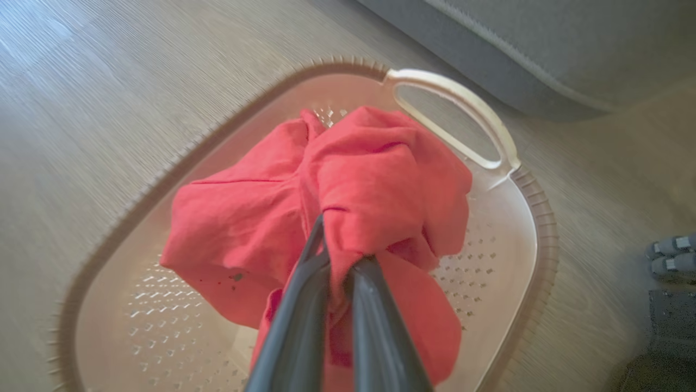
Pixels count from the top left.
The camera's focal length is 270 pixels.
| the spot at pixel (542, 287) ↔ the spot at pixel (145, 288) distance (centimeters) | 27.3 |
| the spot at pixel (520, 55) ↔ the spot at pixel (495, 35) distance (centimeters) | 3.0 |
| the spot at pixel (464, 271) ↔ the spot at pixel (583, 54) distance (centimeters) | 20.4 |
| the spot at pixel (542, 287) range from camera (centimeters) | 16.6 |
| measured depth of the spot at pixel (145, 288) (centimeters) | 19.2 |
| proximity winner the spot at pixel (495, 35) vs the spot at pixel (583, 54) | spot at pixel (583, 54) |
| the spot at pixel (520, 55) observed depth (centimeters) | 24.2 |
